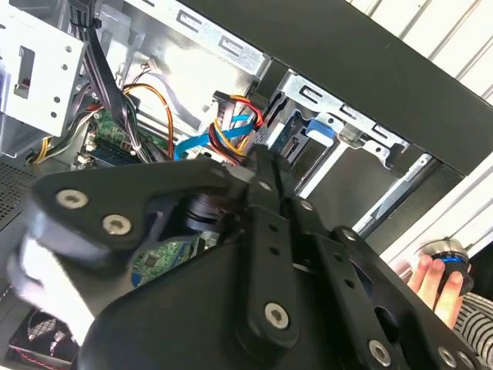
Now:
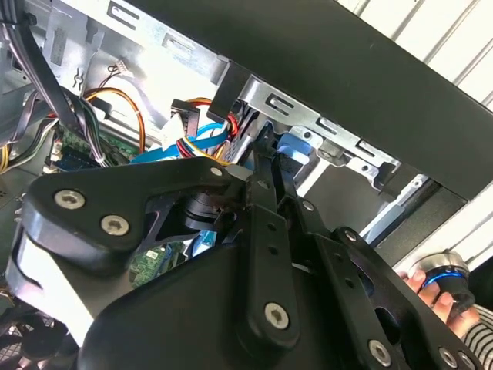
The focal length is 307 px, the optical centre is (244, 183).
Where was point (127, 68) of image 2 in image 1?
[157, 66]
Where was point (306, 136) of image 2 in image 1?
[329, 121]
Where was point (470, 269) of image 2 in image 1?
[469, 255]
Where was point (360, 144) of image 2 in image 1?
[375, 128]
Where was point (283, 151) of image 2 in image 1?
[311, 135]
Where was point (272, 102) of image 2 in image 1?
[304, 92]
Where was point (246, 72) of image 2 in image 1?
[284, 67]
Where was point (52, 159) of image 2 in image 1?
[87, 149]
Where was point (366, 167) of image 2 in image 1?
[379, 149]
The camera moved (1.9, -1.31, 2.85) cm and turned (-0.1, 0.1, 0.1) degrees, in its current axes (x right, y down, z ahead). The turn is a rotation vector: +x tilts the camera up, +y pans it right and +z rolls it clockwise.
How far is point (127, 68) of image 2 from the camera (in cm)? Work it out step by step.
In image 1: (157, 66)
Lens distortion: small
With the camera's turn undone = (157, 66) rotated by (0.1, -0.1, -0.1) degrees = (156, 65)
Shift in x = 156 - 127 = 29 px
Pixels from centre = 156 - 244 = -88 px
Depth = (focal length · move right - pixels from centre · move ahead) / shift = (307 · 1.9 - (-88) · 2.85) / 29 = (583.3 - (-250.8)) / 29 = 834.1 / 29 = 28.8 cm
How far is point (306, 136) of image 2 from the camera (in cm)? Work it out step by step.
In image 1: (329, 121)
Lens distortion: small
With the camera's turn undone = (329, 121) rotated by (0.1, -0.1, -0.1) degrees = (328, 120)
Shift in x = 328 - 306 = 22 px
Pixels from centre = 328 - 244 = 84 px
Depth = (focal length · move right - pixels from centre · move ahead) / shift = (307 · 1.9 - 84 · 2.85) / 22 = (583.3 - 239.4) / 22 = 343.9 / 22 = 15.6 cm
